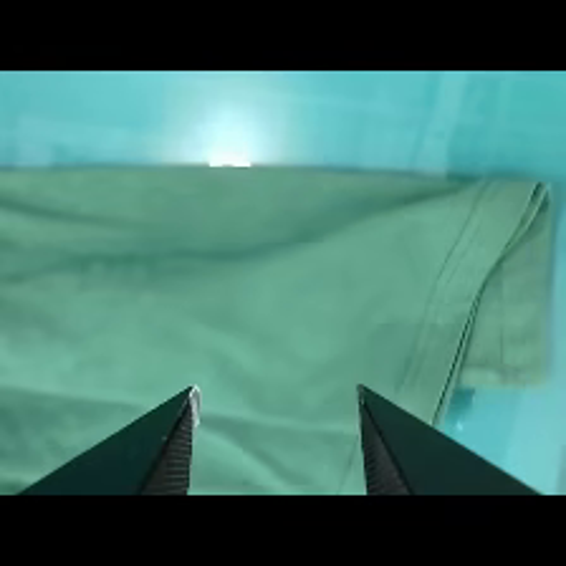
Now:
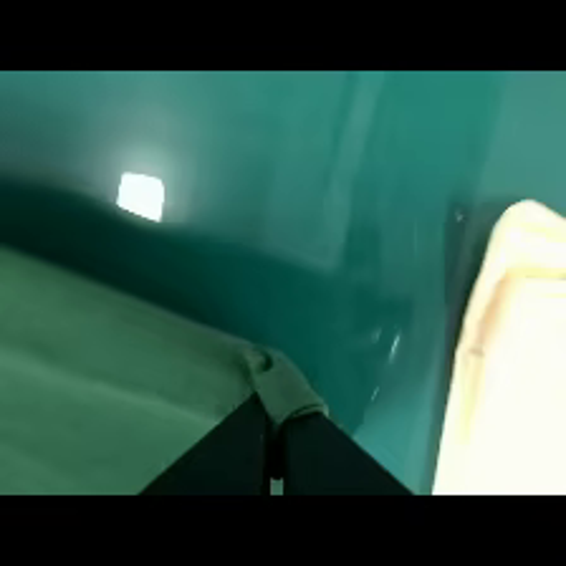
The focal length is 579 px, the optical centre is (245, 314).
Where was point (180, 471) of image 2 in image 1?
on the gripper
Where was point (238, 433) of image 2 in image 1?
on the gripper
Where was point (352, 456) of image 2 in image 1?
on the gripper
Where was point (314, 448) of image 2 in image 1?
on the gripper
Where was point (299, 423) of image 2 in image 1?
on the gripper
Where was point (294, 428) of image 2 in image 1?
on the gripper
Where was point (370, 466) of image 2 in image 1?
on the gripper
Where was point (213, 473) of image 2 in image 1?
on the gripper
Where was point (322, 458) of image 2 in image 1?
on the gripper
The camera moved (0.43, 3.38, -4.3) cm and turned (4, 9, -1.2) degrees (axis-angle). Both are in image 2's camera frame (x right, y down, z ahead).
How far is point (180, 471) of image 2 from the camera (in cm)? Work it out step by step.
Same point in image 1: it moves with the camera, so can't triangulate
Depth ≈ 11.3 cm
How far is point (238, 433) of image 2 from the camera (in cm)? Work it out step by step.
Same point in image 1: it moves with the camera, so can't triangulate
Depth ≈ 13.3 cm
